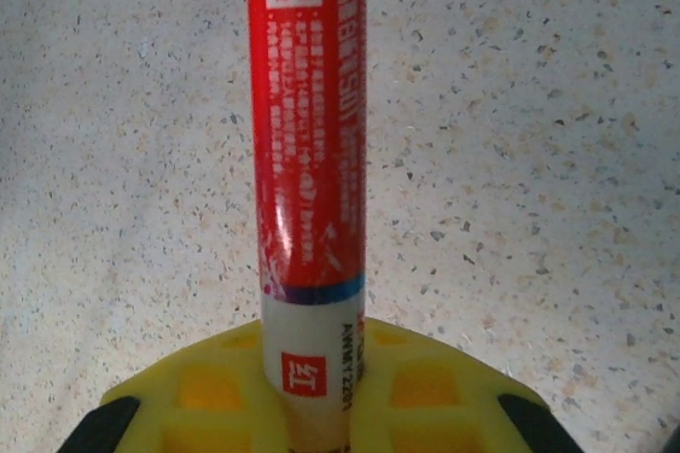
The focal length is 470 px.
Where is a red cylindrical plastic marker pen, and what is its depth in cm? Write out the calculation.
Location: (303, 91)
Edges: (254, 163), (365, 163)
Size in pixels = 365 − 254 = 111 px
Actual size ≈ 1.4 cm
Depth = focal length × actual size ÷ size in pixels = 470 × 1.4 ÷ 111 = 5.9 cm
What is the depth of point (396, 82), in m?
0.160
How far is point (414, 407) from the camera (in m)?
0.061
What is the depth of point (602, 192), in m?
0.126
